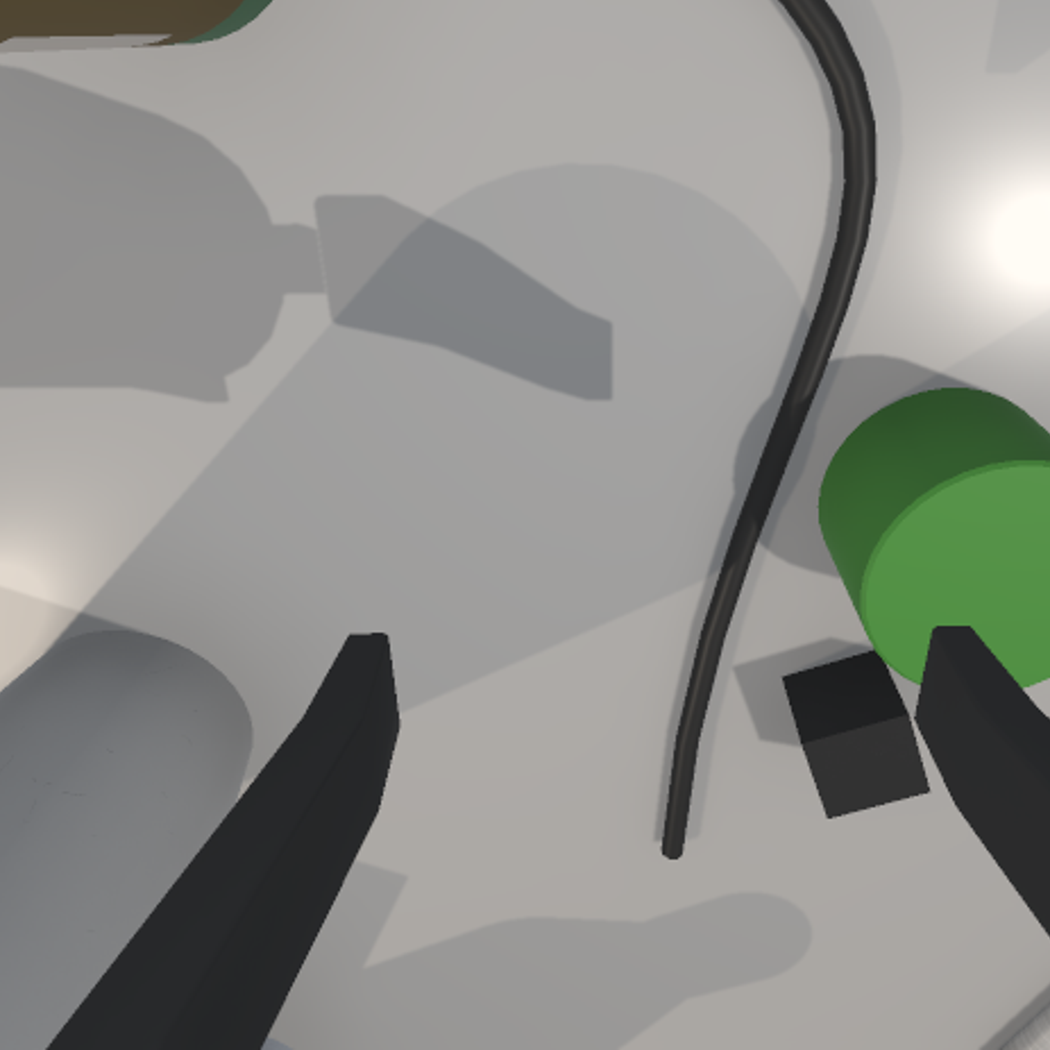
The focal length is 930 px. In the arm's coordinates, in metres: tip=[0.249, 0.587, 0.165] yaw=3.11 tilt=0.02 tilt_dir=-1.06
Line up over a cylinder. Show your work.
Cylinder: pixel (976, 534)
Spot straight below the gripper: (633, 431)
Offset right in the image ≈ 0.062 m
Offset up in the image ≈ -0.004 m
Image right, in the arm's axes = (cos(yaw), sin(yaw)) = (cos(3.11), sin(3.11)) = (-1.000, 0.032)
Image up, in the arm's axes = (-sin(yaw), cos(yaw)) = (-0.032, -1.000)
Move = offset right × image right + offset up × image up = 0.062 × (-1.000, 0.032) + (-0.004) × (-0.032, -1.000) = (-0.062, 0.006) m
Goal = tip + move = (0.249, 0.587) + (-0.062, 0.006) = (0.187, 0.593) m
Length of the move = √((-0.062)² + 0.006²) = 0.062 m
Already lined up (within 0.02 m)? 0.062 ≥ 0.02, so no
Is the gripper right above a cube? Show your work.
Cube: pixel (856, 733)
Spot straight below the gripper: (633, 431)
Offset right in the image ≈ 0.051 m
Offset up in the image ≈ -0.064 m
Image right, in the arm's axes = (cos(yaw), sin(yaw)) = (cos(3.11), sin(3.11)) = (-1.000, 0.032)
Image up, in the arm's axes = (-sin(yaw), cos(yaw)) = (-0.032, -1.000)
Move = offset right × image right + offset up × image up = 0.051 × (-1.000, 0.032) + (-0.064) × (-0.032, -1.000) = (-0.049, 0.066) m
Goal = tip + move = (0.249, 0.587) + (-0.049, 0.066) = (0.200, 0.653) m
Length of the move = √((-0.049)² + 0.066²) = 0.082 m
Lined up (within 0.02 m)? 0.082 ≥ 0.02, so no
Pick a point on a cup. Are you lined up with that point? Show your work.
Cup: pixel (44, 840)
Spot straight below the gripper: (633, 431)
Offset right in the image ≈ -0.108 m
Offset up in the image ≈ -0.049 m
Image right, in the arm's axes = (cos(yaw), sin(yaw)) = (cos(3.11), sin(3.11)) = (-1.000, 0.032)
Image up, in the arm's axes = (-sin(yaw), cos(yaw)) = (-0.032, -1.000)
Move = offset right × image right + offset up × image up = -0.108 × (-1.000, 0.032) + (-0.049) × (-0.032, -1.000) = (0.110, 0.046) m
Goal = tip + move = (0.249, 0.587) + (0.110, 0.046) = (0.359, 0.633) m
Length of the move = √(0.110² + 0.046²) = 0.119 m
Lined up (within 0.02 m)? 0.119 ≥ 0.02, so no
